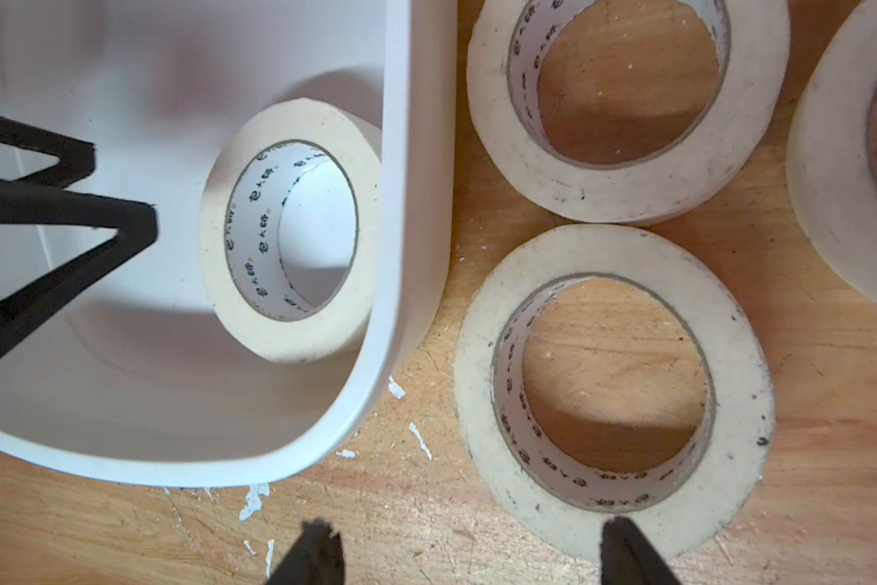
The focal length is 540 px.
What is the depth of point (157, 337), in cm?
33.0
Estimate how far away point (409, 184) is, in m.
0.171
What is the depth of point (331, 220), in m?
0.287
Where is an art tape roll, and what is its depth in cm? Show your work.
Pixel: (682, 500)
Opposite edges: (475, 462), (748, 325)
Span in pixels = √((748 − 475)² + (462 − 325)²) = 305 px
True span ≈ 11.2 cm
Distance from the camera = focal length × true span / span in pixels = 540 × 11.2 / 305 = 19.8 cm
